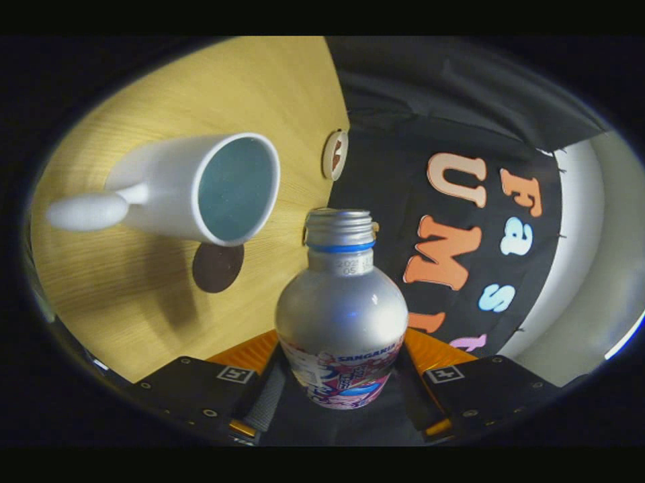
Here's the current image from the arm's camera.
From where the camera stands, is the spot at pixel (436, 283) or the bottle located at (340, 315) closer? The bottle located at (340, 315).
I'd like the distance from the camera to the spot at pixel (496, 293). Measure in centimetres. 69.9 cm.
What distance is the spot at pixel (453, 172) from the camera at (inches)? 28.3 in.
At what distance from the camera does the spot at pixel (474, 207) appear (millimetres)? 710 mm.
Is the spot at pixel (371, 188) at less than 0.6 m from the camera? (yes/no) No.
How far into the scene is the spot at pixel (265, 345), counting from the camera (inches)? 4.4 in.
